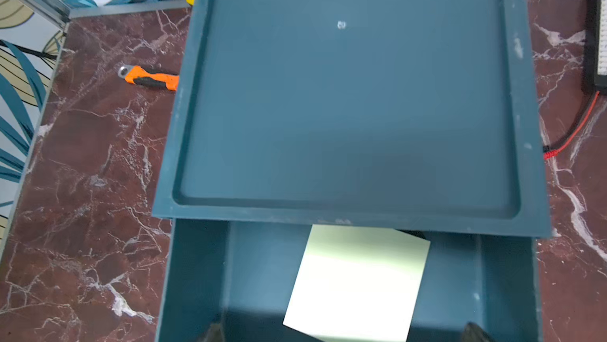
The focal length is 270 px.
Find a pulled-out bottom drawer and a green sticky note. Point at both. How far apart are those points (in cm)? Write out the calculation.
Pulled-out bottom drawer: pixel (234, 263), depth ≈ 19.6 cm
Green sticky note: pixel (361, 268), depth ≈ 16.4 cm
Offset in the image plane ≈ 9.1 cm
Depth offset = 19.6 − 16.4 = 3.2 cm
Straight-line distance = √(offset in the image plane² + depth offset²) = √(9.1² + 3.2²) = 9.6 cm
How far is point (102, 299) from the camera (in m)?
0.374
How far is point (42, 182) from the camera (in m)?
0.431
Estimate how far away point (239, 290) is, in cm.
19.2
